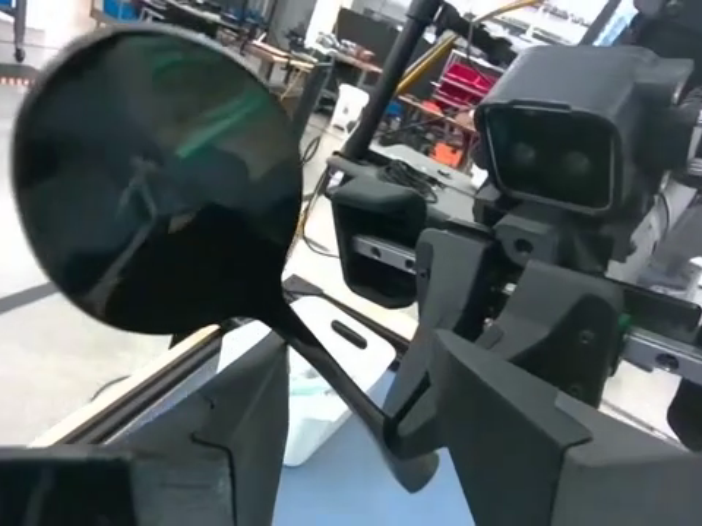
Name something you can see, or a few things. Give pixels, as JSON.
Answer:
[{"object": "black spoon", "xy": [154, 174]}]

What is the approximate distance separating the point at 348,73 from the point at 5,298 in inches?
156.37

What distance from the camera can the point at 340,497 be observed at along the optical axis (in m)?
0.465

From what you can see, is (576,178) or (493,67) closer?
(576,178)

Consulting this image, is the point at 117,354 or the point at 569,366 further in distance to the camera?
the point at 117,354

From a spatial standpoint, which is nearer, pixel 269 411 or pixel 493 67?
pixel 269 411

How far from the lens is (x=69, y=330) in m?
1.590

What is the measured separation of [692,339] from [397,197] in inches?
4.63

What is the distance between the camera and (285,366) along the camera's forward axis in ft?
0.294

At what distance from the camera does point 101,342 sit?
1.606 m

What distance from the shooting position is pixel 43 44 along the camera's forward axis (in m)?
4.223

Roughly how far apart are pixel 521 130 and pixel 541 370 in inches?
3.29

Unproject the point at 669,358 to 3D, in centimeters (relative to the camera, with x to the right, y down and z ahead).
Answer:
(10.6, 3.2, 16.4)

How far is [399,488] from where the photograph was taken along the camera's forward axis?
50.6 cm

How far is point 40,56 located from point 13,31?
0.933 ft

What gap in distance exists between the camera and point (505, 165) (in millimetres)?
188

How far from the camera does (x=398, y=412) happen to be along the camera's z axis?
147 mm

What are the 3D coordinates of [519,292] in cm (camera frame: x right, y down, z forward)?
(5.7, 1.0, 16.5)
